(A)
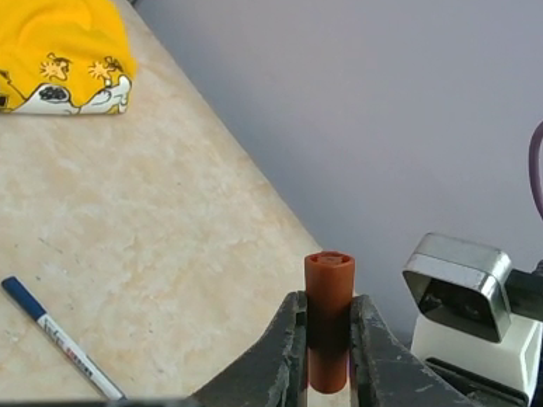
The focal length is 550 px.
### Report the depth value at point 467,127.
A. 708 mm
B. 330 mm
A

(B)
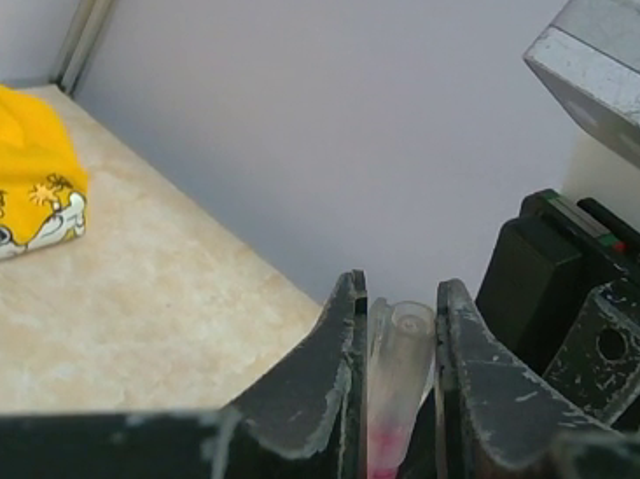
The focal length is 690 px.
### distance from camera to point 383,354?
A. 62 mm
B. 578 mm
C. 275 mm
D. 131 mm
D

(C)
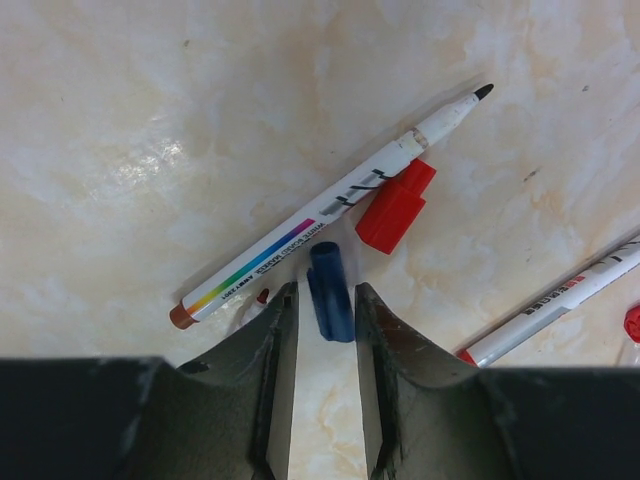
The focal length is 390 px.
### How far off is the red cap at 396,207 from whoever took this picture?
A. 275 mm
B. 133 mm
B

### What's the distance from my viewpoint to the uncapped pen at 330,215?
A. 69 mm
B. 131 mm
B

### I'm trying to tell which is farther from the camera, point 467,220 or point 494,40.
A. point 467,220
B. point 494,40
A

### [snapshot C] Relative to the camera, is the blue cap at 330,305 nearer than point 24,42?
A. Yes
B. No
B

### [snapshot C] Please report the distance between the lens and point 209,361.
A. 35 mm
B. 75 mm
B

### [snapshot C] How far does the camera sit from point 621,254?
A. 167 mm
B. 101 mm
A

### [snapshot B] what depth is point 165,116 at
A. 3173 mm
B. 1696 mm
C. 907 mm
C

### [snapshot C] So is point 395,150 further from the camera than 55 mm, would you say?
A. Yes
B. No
A

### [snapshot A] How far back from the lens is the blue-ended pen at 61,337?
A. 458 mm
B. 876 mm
A

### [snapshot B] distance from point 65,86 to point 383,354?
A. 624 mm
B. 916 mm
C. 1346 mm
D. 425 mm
B

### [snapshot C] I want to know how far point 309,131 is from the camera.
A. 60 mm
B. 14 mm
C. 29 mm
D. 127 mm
D

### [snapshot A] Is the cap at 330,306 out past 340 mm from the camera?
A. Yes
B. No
B

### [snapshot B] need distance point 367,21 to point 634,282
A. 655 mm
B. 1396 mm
A

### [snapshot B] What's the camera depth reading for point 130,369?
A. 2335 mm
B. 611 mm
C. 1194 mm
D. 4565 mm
B

